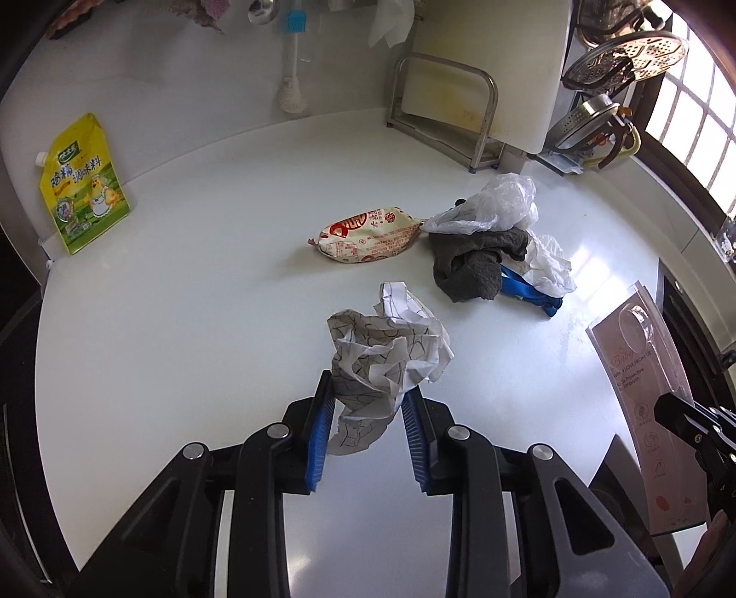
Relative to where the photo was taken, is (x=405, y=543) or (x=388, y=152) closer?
(x=405, y=543)

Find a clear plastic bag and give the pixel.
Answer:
[497,202]

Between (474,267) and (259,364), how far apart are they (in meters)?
0.181

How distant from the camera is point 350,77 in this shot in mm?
362

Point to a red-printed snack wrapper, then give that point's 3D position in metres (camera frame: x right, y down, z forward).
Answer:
(369, 234), at (0.001, -0.065, 0.244)

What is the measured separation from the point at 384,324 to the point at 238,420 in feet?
0.426

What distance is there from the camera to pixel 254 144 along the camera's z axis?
361 mm

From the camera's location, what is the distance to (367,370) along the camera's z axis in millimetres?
94

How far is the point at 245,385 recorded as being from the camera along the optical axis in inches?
6.92

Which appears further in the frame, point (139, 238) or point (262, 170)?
point (262, 170)

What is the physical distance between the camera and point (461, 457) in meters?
0.068

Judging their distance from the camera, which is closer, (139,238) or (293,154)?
(139,238)

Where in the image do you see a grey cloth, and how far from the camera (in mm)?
(478, 267), 217 mm

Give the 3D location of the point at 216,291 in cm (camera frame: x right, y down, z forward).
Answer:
(-13.0, -1.5, 21.8)

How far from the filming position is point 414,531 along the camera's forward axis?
0.130m

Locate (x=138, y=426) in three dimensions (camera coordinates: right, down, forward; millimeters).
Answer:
(-169, 87, 143)

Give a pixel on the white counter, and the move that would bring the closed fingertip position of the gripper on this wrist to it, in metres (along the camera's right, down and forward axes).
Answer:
(208, 277), offset (-0.145, -0.063, 0.095)

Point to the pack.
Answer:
[645, 369]

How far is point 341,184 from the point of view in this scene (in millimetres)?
325

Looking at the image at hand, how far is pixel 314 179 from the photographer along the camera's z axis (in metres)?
0.329

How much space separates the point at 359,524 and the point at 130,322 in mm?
247

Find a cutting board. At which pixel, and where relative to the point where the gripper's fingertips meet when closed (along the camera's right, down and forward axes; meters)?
[441, 110], offset (0.121, -0.360, 0.238)

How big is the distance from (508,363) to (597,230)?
374 mm
